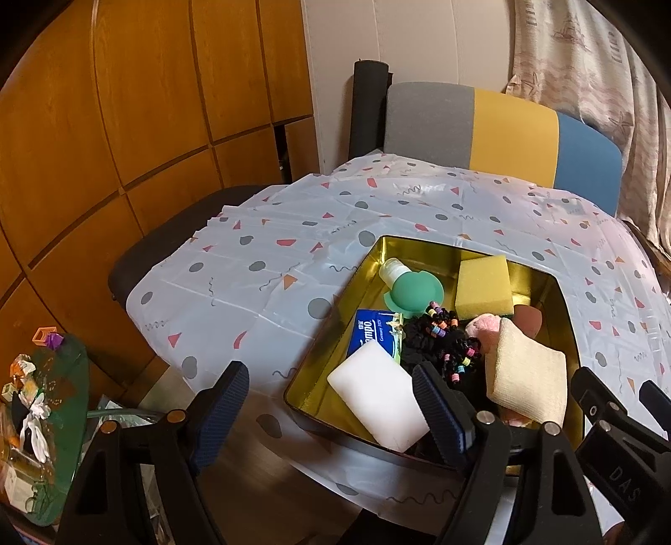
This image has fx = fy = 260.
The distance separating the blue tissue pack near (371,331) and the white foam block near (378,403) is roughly 83 mm.
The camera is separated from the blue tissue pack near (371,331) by 262 mm.
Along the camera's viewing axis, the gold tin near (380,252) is 369 mm out.
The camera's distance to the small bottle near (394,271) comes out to 316 mm.
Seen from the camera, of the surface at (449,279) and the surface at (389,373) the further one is the surface at (449,279).
